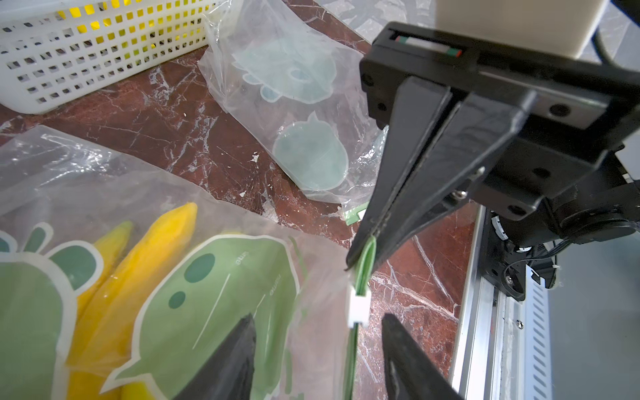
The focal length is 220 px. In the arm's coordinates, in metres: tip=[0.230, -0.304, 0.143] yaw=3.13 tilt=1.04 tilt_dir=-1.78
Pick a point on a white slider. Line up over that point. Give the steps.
White slider: pixel (358, 308)
Spot straight below the gripper: (274, 334)
Error right in the picture ≈ 0.010 m
Error up in the picture ≈ 0.005 m
Picture right, in the arm's axes = (cos(yaw), sin(yaw)) = (cos(3.13), sin(3.13)) = (-1.000, 0.012)
Picture up, in the arm's axes = (-sin(yaw), cos(yaw)) = (-0.012, -1.000)
Move = error right × picture right + error up × picture up = 0.010 × (-1.000, 0.012) + 0.005 × (-0.012, -1.000) = (-0.010, -0.005) m
New position = tip + move = (0.230, -0.304) + (-0.010, -0.005) = (0.220, -0.309) m
Length of the move = √((-0.010)² + (-0.005)²) = 0.011 m
Lined up already (within 0.02 m)? 0.011 < 0.02, so yes
